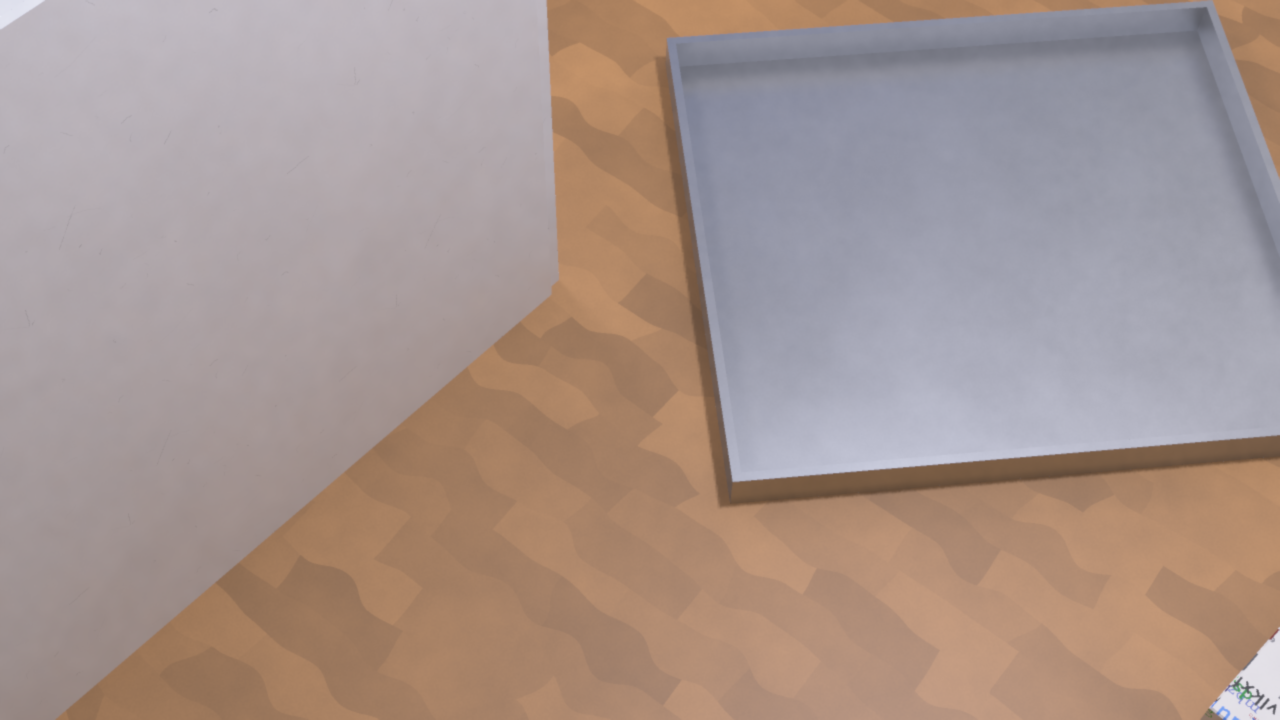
(1) Give me the range from the camera to point x=37, y=41.
Solution: Roughly 51.1 cm
(2) Give me the range from the camera to point x=223, y=559.
Solution: Roughly 78.5 cm
(3) Give me the range from the camera to point x=516, y=98.
Solution: Roughly 73.7 cm
(4) Give me the range from the camera to point x=869, y=105.
Solution: Roughly 94.2 cm
(5) Give me the range from the camera to point x=546, y=244.
Solution: Roughly 84.0 cm
(6) Give me the range from the camera to point x=1233, y=351.
Solution: Roughly 86.2 cm
(7) Give me the range from the camera to point x=1205, y=350.
Solution: Roughly 86.2 cm
